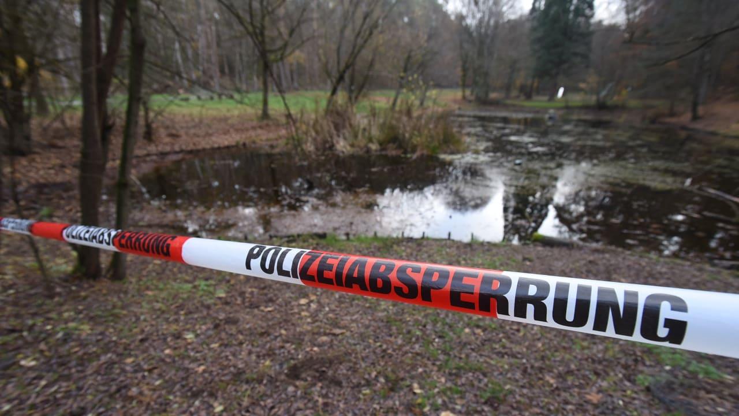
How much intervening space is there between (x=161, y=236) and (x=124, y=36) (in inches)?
451

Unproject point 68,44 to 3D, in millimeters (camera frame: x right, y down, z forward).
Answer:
(-4886, -2652, 5719)

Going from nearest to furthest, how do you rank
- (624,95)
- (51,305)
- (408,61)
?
(51,305) → (408,61) → (624,95)

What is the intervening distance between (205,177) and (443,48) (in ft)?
69.3

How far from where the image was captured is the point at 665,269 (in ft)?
16.3

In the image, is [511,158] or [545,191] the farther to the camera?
[511,158]

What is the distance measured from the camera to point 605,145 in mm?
17062

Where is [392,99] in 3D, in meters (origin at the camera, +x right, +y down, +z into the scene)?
(1.14, -5.44, 17.59)

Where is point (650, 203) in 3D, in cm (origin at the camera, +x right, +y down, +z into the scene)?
(709, -12, 886)

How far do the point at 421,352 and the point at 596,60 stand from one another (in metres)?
26.2

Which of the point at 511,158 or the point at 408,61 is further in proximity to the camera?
the point at 408,61

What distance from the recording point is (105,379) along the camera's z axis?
242 cm

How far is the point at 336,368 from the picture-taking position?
271 centimetres

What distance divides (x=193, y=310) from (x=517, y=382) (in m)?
3.05

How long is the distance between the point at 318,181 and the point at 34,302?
7.61 meters

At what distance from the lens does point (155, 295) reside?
3.81m

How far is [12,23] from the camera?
3.90 metres

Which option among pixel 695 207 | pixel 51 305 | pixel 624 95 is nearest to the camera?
pixel 51 305

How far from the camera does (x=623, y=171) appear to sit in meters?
12.0

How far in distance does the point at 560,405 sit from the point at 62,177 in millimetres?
12002

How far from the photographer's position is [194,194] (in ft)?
29.7

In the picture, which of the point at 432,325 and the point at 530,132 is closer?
the point at 432,325

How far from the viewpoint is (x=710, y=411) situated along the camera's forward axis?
7.16 feet
